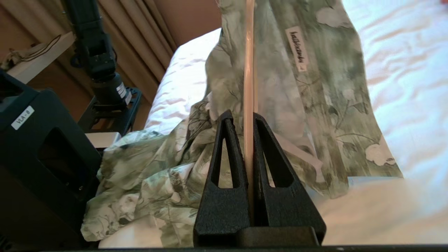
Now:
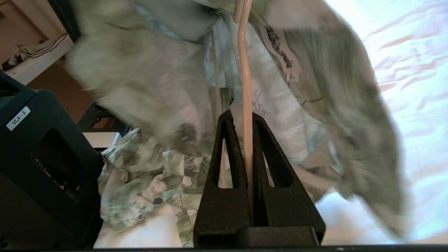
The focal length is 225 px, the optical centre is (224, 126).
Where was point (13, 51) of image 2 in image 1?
[4, 55]
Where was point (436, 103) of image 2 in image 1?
[428, 92]
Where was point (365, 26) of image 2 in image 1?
[357, 21]
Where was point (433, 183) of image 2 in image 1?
[427, 166]
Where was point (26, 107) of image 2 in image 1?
[29, 107]
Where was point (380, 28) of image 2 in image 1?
[372, 22]
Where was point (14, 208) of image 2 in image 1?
[20, 208]
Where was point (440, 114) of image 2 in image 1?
[432, 102]
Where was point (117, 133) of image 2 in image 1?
[117, 133]
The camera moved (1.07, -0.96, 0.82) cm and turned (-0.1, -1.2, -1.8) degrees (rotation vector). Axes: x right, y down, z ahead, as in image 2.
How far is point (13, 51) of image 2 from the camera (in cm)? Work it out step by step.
In image 1: (4, 55)
Lens distortion: small
Corrected for the turn = (4, 55) rotated by (0.1, 1.2, 1.8) degrees = (15, 49)
Shift in x = 15 − 13 = 2 px, too small to triangulate
Depth ≈ 128.7 cm
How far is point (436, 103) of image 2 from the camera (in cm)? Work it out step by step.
In image 1: (428, 92)
Lens distortion: too large to triangulate
Depth ≈ 33.9 cm
